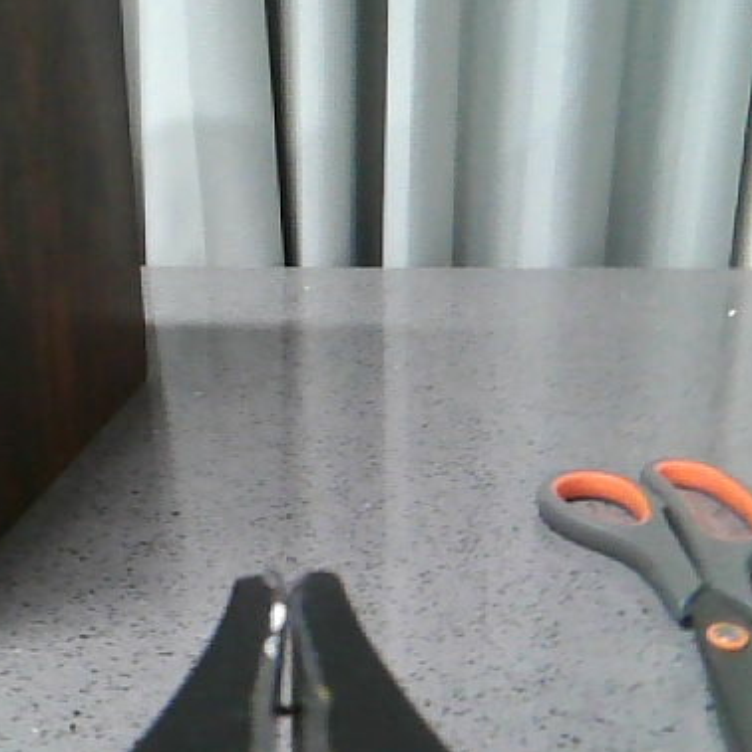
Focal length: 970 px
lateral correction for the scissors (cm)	12.2 to the right
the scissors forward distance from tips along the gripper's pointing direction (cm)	15.1
